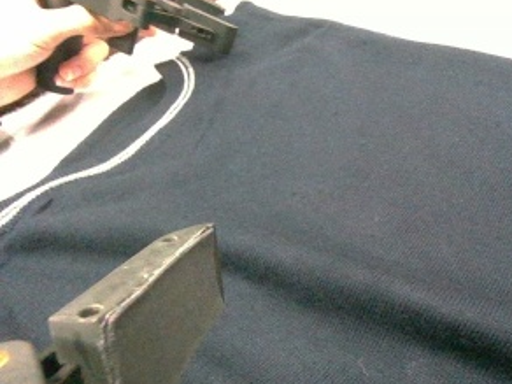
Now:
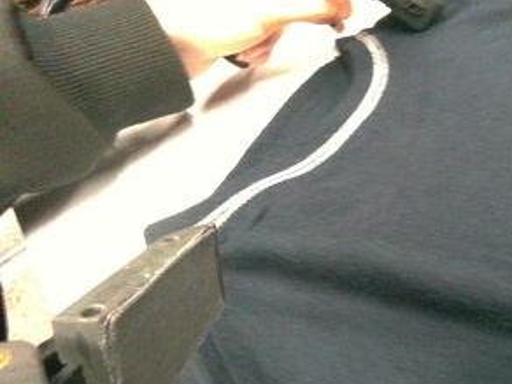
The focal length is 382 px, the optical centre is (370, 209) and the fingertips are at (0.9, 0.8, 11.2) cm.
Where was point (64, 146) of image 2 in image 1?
out of view
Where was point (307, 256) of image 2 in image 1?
[78, 234]
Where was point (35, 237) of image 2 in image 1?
out of view
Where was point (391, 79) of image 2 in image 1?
[194, 91]
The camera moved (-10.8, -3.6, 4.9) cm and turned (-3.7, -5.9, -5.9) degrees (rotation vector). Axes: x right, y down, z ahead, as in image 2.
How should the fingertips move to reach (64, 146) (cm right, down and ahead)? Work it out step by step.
In image 1: out of view, so can't triangulate
Estimated depth: about 19.4 cm
Right of the camera: about -15.7 cm
Down from the camera: about -3.2 cm
Offset = (right, down, depth) - fingertips = (-15.7, -3.2, 19.4) - (0.9, 0.8, 11.2) = (-16.6, -4.0, 8.2) cm
Is that point where the fingertips would close? no
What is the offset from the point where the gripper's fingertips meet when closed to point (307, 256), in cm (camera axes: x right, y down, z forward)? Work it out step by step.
In image 1: (78, 234)
Lens distortion: small
Corrected for the turn = (78, 234) rotated by (3.7, 5.9, 5.9) degrees = (136, 182)
Disparity in x = 136 - 307 = -171 px
Pixels from centre = 136 - 370 = -234 px
Depth = (focal length * move right - pixels from centre * move ahead) / disparity = (382 * (-10.8) - (-234) * 4.9) / (-171) = (-4125.6 - (-1146.6)) / (-171) = -2979 / (-171) = 17.4 cm
Right of the camera = (x - centre x) * depth / focal length = (307 - 370) * 17.4 / 382 = -2.9 cm
Down from the camera = (y - centre y) * depth / focal length = (256 - 209) * 17.4 / 382 = 2.1 cm
Offset = (right, down, depth) - fingertips = (-2.9, 2.1, 17.4) - (0.9, 0.8, 11.2) = (-3.8, 1.3, 6.2) cm
Is that point where the fingertips would close? no
